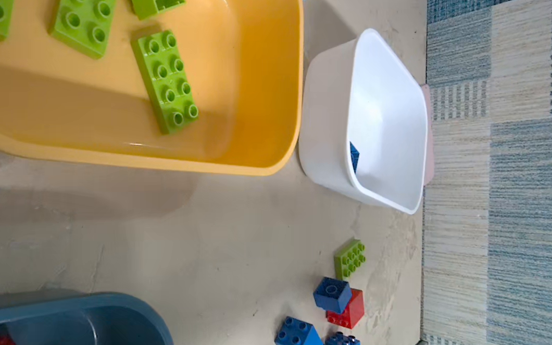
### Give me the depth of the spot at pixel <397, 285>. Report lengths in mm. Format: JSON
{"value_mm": 646}

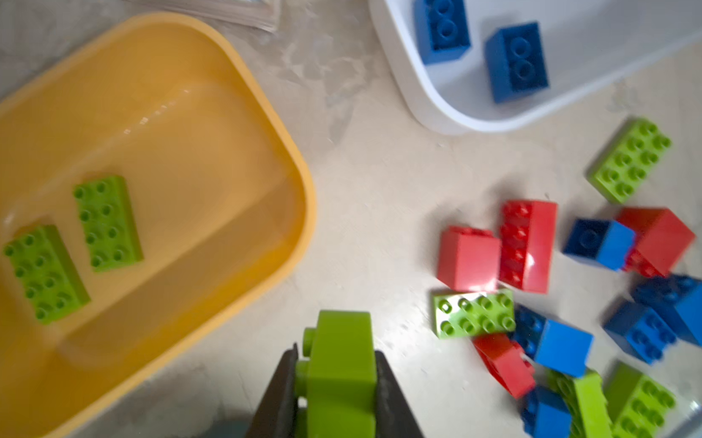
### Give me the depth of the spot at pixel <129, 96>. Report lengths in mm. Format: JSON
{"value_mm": 185}

